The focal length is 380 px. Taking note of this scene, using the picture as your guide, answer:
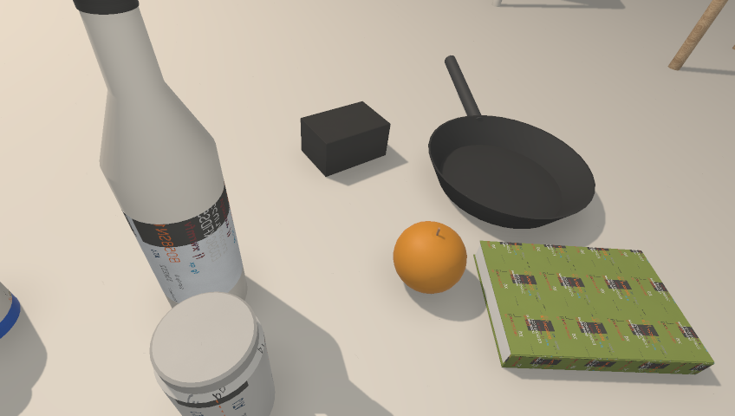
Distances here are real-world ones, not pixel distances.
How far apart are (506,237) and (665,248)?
0.223 meters

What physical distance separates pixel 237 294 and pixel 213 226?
0.107m

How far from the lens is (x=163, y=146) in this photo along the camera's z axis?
0.243 m

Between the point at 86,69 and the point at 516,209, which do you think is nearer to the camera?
the point at 516,209

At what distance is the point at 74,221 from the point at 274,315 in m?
0.278

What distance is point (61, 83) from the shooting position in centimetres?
66.3

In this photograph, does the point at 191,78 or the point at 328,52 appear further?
the point at 328,52

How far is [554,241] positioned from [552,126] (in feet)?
1.014

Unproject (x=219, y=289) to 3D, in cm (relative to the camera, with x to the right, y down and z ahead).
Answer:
(-13.6, 7.6, 35.0)

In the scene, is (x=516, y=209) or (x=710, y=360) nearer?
(x=710, y=360)

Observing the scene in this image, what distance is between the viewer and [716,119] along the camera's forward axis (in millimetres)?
812

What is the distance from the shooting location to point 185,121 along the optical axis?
0.254 metres

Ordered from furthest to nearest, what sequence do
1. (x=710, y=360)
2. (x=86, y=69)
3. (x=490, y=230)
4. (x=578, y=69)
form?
(x=578, y=69)
(x=86, y=69)
(x=490, y=230)
(x=710, y=360)

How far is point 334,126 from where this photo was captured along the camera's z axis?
54.4cm

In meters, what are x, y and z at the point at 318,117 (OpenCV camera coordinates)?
(-0.072, -0.133, 0.557)

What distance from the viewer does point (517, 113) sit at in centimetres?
74.7

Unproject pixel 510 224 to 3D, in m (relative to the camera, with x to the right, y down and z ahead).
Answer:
(0.189, 0.022, 0.503)

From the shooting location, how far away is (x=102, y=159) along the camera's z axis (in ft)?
0.822

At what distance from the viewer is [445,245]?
0.388m

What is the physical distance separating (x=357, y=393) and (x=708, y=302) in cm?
44.0

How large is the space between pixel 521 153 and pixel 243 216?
45.6 cm

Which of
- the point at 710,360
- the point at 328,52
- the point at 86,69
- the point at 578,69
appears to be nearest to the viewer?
the point at 710,360

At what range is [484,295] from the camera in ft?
1.428
